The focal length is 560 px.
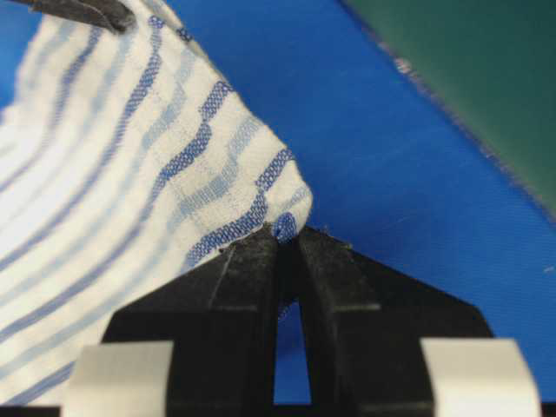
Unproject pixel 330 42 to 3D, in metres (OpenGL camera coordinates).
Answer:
(0.026, 0.082, -0.264)

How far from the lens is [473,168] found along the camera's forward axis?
237 millimetres

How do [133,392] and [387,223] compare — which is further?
[387,223]

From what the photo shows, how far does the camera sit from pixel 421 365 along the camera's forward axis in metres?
0.073

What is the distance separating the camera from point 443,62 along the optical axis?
0.811 feet

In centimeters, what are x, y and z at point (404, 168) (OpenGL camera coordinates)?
(5.5, 2.1, -23.9)

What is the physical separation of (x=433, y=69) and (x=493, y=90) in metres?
0.028

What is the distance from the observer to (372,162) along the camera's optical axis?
241 mm

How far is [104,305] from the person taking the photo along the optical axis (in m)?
0.213

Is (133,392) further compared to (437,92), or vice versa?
(437,92)

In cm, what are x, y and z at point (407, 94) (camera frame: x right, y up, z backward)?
(5.9, 5.5, -25.2)

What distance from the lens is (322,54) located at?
0.262 meters

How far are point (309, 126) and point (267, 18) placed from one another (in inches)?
2.47

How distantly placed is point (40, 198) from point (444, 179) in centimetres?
16.7

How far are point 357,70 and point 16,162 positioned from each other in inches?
6.05

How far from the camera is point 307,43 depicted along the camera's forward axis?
0.264 meters

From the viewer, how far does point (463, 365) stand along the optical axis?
0.239ft

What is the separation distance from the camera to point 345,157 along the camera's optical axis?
242 mm

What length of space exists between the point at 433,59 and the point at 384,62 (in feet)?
0.071

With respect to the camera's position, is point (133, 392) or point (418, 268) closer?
point (133, 392)

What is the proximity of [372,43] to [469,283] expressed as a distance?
11.9 centimetres
